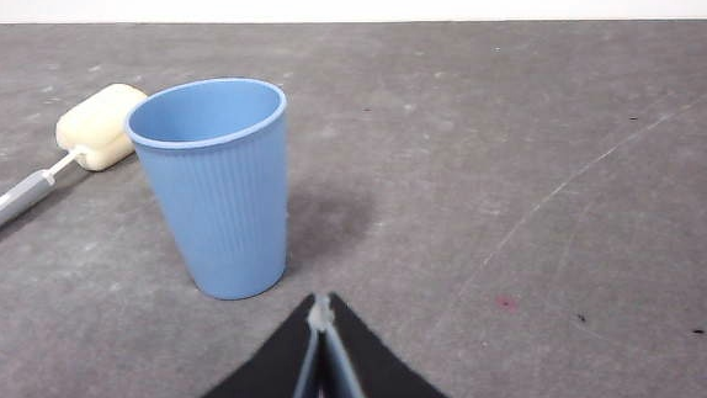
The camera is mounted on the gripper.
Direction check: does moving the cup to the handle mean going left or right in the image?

left

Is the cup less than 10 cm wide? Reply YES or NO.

YES

